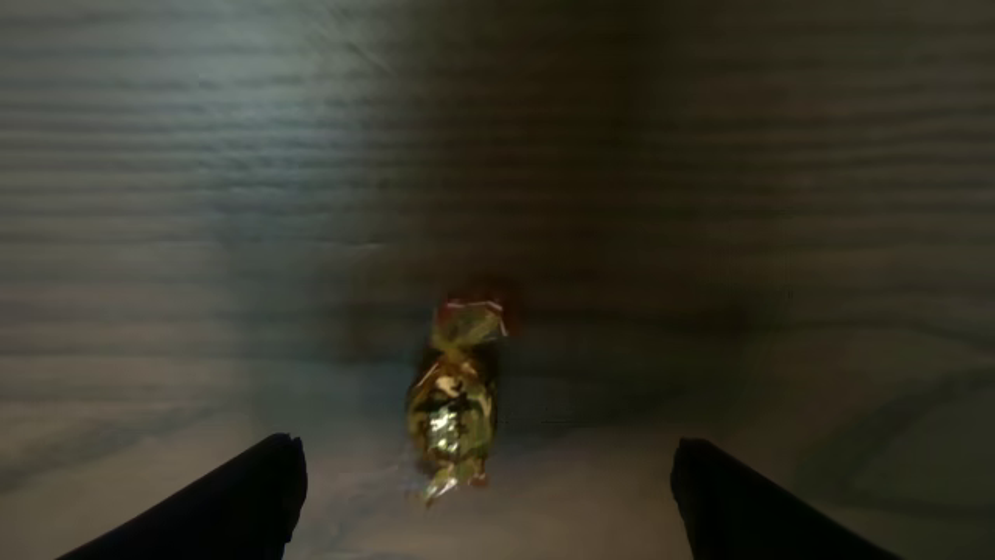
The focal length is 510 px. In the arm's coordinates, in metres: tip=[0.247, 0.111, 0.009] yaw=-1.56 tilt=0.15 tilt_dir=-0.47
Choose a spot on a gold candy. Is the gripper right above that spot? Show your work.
Gold candy: at (453, 400)
Where the gripper would land: (492, 400)
Offset right in the picture ≈ -0.008 m
Offset up in the picture ≈ 0.000 m
Picture right, in the arm's axes = (cos(yaw), sin(yaw)) = (cos(-1.56), sin(-1.56)) = (0.011, -1.000)
Picture up, in the arm's axes = (-sin(yaw), cos(yaw)) = (1.000, 0.011)
Move = offset right * picture right + offset up * picture up = -0.008 * (0.011, -1.000) + 0.000 * (1.000, 0.011) = (0.000, 0.008) m
New position = tip + move = (0.247, 0.111) + (0.000, 0.008) = (0.247, 0.119) m
Length of the move = sqrt(0.000^2 + 0.008^2) = 0.008 m
Lined up (within 0.02 m)? 0.008 < 0.02, so yes
